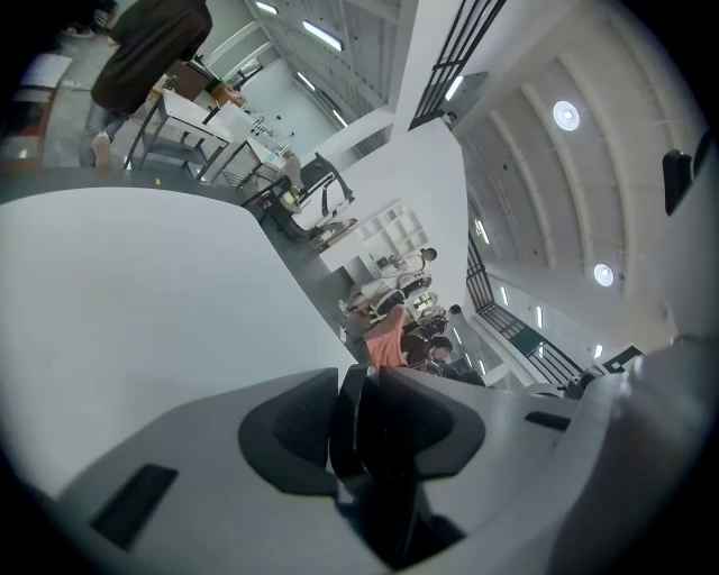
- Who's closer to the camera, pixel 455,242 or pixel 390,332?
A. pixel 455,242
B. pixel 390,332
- B
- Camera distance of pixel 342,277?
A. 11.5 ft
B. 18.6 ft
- A
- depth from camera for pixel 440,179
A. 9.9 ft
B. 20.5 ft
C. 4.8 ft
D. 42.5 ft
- A
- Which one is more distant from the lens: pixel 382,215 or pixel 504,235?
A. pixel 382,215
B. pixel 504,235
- B
